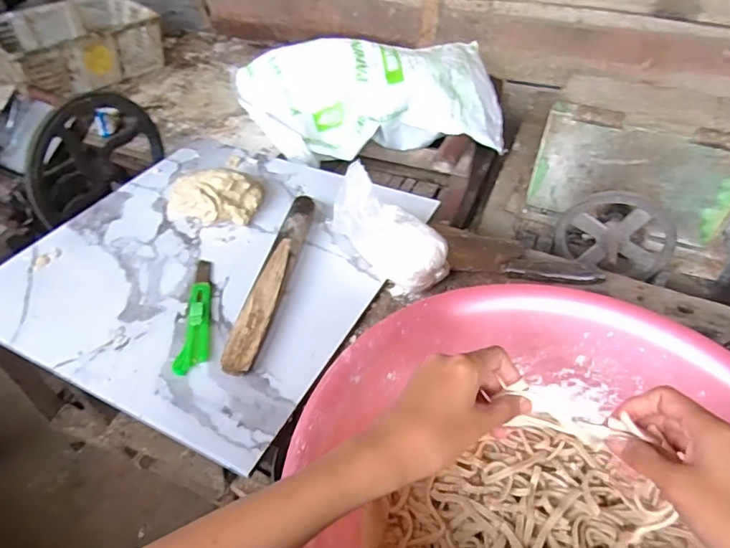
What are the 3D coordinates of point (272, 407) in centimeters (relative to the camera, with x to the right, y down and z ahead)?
(-9.8, 14.1, 52.9)

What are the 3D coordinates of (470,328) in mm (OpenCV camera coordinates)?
(105, 54, 501)

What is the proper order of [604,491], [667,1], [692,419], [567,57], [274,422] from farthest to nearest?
[567,57], [667,1], [274,422], [604,491], [692,419]

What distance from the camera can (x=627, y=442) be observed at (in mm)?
321

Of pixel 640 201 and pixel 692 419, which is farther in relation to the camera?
pixel 640 201

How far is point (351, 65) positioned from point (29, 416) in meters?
1.29

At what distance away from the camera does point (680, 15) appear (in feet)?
4.66

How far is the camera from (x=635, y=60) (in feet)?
4.90

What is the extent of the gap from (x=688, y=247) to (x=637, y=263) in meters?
0.13

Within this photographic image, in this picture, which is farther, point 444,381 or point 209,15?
point 209,15

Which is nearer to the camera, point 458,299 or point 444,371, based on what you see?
point 444,371

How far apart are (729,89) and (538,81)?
20.99 inches

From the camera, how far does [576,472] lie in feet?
1.52

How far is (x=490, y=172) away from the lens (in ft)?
4.99

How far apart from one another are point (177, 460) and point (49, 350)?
53.5 centimetres

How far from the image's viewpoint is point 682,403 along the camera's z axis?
303 mm

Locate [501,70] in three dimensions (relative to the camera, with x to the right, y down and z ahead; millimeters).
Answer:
(459, -683, 1693)

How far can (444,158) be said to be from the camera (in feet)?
3.80

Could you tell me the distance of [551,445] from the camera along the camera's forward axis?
0.48m

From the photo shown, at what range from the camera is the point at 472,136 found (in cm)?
125.0

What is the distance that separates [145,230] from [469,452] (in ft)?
1.84

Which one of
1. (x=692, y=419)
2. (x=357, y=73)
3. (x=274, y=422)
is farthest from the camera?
(x=357, y=73)

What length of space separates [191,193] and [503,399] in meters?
0.57
